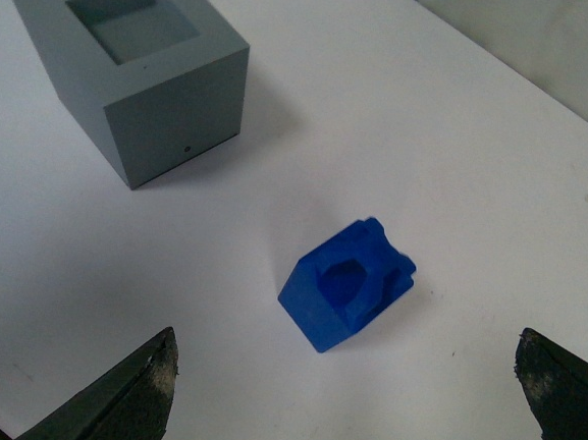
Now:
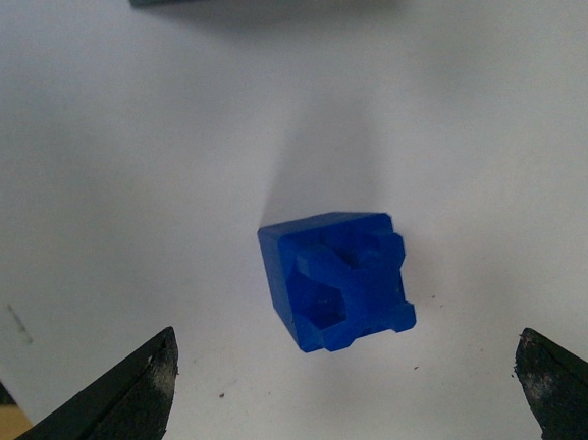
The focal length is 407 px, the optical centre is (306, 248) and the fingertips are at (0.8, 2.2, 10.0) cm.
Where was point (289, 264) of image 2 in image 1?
[314, 274]
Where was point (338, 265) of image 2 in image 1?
[348, 244]
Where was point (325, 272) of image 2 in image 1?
[340, 253]
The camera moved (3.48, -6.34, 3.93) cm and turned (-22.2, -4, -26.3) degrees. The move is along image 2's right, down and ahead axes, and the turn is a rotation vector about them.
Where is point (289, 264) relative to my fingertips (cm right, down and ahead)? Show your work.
Same point in image 1: (314, 274)
Lens distortion: small
Without the rotation = (314, 274) rotated by (22.2, 4, 26.3) degrees = (367, 125)
Disparity in y = 125 - 264 = -139 px
Pixels from centre = 125 - 248 = -123 px
Depth = (focal length × move down - pixels from centre × move ahead) / disparity = (407 × (-6.34) - (-123) × 3.93) / (-139) = (-2580.38 - (-483.39)) / (-139) = -2096.99 / (-139) = 15.1 cm
Right of the camera = (x - centre x) × depth / focal length = (289 - 306) × 15.1 / 407 = -0.6 cm
Down from the camera = (y - centre y) × depth / focal length = (264 - 248) × 15.1 / 407 = 0.6 cm
From the fingertips = (right, down, depth) - fingertips = (-0.6, 0.6, 15.1) - (0.8, 2.2, 10.0) = (-1.4, -1.6, 5.1) cm
Between the fingers? no
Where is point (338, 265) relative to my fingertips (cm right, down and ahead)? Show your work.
Same point in image 1: (348, 244)
Lens distortion: small
Without the rotation = (348, 244) rotated by (22.2, 4, 26.3) degrees = (416, 111)
Disparity in y = 111 - 265 = -154 px
Pixels from centre = 111 - 248 = -137 px
Depth = (focal length × move down - pixels from centre × move ahead) / disparity = (407 × (-6.34) - (-137) × 3.93) / (-154) = (-2580.38 - (-538.41)) / (-154) = -2041.97 / (-154) = 13.3 cm
Right of the camera = (x - centre x) × depth / focal length = (338 - 306) × 13.3 / 407 = 1.0 cm
Down from the camera = (y - centre y) × depth / focal length = (265 - 248) × 13.3 / 407 = 0.6 cm
From the fingertips = (right, down, depth) - fingertips = (1.0, 0.6, 13.3) - (0.8, 2.2, 10.0) = (0.2, -1.6, 3.3) cm
Between the fingers? no
